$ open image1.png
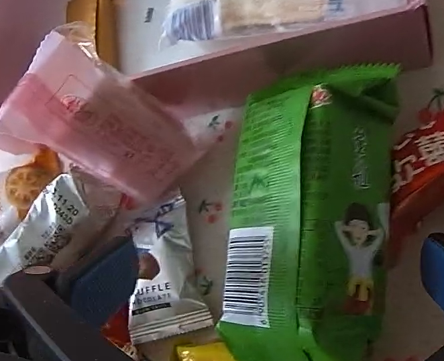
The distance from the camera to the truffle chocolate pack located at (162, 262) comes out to 8.3 in.
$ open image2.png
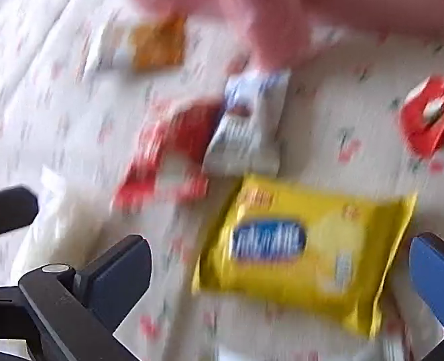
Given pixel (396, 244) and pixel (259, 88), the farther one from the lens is pixel (259, 88).
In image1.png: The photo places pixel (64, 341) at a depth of 2.9 in.
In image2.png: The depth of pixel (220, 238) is 8.8 in.
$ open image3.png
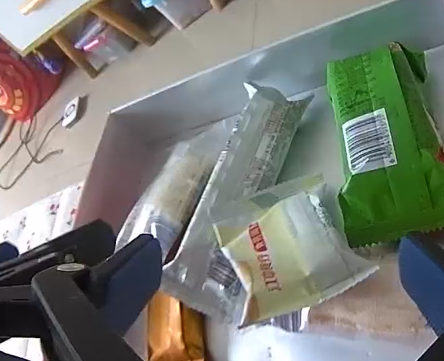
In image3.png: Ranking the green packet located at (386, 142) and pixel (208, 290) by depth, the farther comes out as pixel (208, 290).
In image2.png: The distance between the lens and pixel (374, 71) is 10.1 in.
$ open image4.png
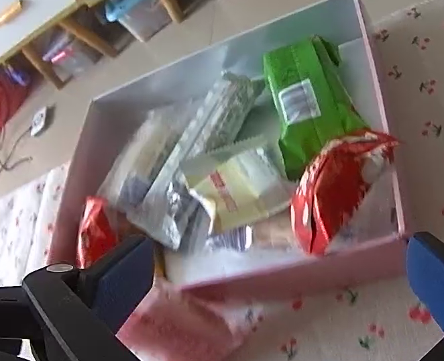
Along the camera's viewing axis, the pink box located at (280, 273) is 9.7 in out.
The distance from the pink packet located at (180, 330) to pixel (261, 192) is 3.5 in.
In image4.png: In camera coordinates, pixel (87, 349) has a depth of 2.8 in.
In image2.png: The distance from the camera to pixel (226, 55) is 11.7 in.
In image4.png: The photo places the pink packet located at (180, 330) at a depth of 9.8 in.
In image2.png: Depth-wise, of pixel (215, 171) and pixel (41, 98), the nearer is pixel (215, 171).
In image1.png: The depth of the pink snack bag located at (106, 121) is 7.2 in.
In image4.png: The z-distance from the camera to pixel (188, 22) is 46.5 in.
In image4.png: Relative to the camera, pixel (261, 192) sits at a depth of 11.1 in.
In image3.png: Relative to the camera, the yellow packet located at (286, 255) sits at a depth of 8.5 in.
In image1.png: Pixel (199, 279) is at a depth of 8.6 in.
